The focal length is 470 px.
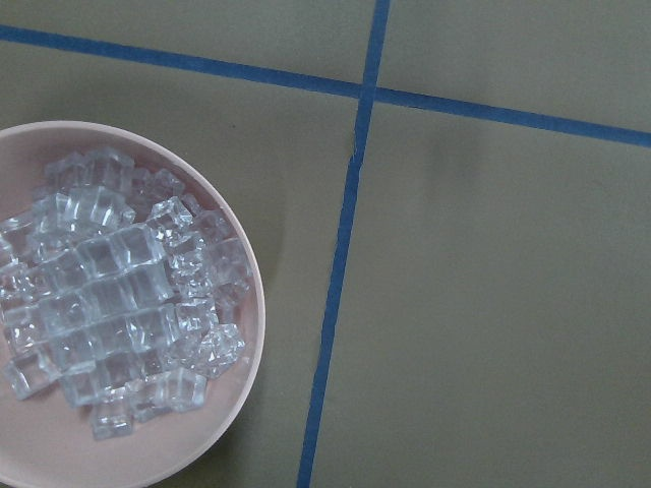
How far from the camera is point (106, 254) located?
0.914ft

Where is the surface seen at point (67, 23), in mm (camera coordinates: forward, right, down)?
(323, -179, -151)

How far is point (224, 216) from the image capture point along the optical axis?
263mm

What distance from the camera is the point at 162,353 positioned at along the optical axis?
0.959ft

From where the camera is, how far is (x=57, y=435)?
295mm

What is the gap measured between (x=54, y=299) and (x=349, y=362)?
7.96 inches

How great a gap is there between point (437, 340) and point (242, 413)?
157 millimetres

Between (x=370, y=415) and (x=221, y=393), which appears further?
(x=370, y=415)

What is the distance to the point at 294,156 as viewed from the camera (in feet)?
1.10

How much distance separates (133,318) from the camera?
28.6cm

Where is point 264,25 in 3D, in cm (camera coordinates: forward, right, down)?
(32.6, -4.3, -15.0)

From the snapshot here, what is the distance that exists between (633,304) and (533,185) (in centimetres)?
12.0

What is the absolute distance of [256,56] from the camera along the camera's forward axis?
32.8 cm

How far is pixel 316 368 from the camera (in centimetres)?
35.2

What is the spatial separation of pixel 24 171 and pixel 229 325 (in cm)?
15.2

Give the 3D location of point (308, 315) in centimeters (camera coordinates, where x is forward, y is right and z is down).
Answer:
(34.8, -1.3, 5.4)

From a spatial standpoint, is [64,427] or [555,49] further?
[555,49]

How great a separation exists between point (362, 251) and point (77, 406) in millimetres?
211

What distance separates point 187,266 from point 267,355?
0.10m

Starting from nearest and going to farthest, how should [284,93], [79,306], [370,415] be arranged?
[79,306] < [284,93] < [370,415]

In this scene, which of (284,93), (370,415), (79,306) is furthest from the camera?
(370,415)

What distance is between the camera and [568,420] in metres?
0.36
